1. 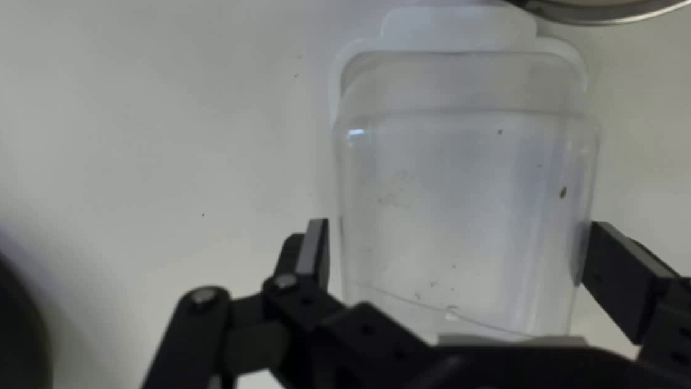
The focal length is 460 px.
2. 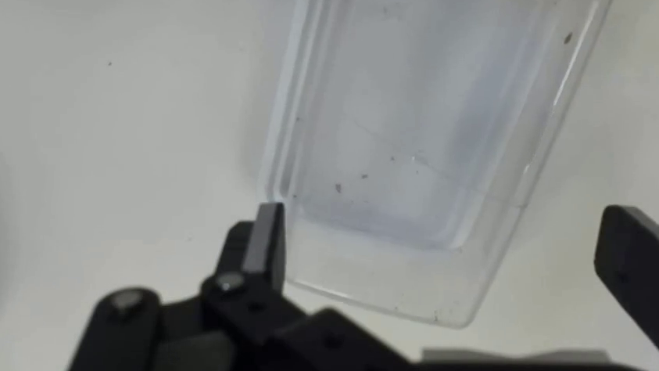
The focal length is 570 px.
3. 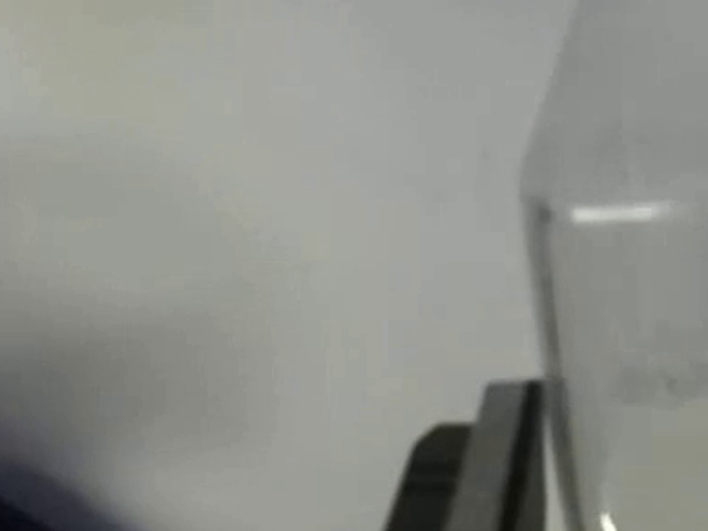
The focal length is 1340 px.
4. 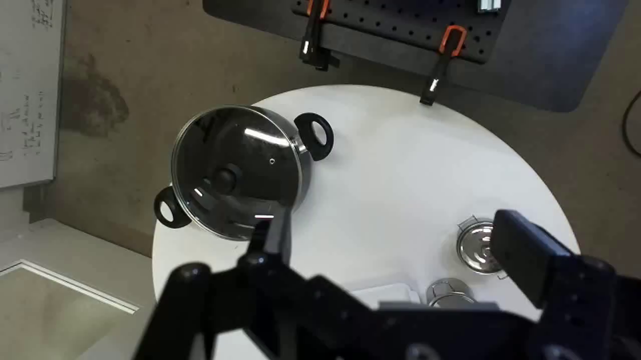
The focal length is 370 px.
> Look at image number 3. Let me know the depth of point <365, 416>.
252mm
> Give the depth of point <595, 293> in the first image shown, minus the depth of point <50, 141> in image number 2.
-141mm
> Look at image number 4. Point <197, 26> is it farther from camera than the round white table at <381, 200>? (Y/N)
Y
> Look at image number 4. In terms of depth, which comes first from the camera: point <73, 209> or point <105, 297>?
point <105, 297>
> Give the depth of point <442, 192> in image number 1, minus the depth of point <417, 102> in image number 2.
-49mm
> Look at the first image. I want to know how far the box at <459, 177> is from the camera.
204mm
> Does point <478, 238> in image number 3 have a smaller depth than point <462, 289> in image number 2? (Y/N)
Y
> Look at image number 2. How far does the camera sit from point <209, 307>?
111mm
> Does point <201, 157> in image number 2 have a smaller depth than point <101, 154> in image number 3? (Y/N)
N
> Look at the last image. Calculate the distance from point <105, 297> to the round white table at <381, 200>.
1530mm
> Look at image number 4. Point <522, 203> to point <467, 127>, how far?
169mm
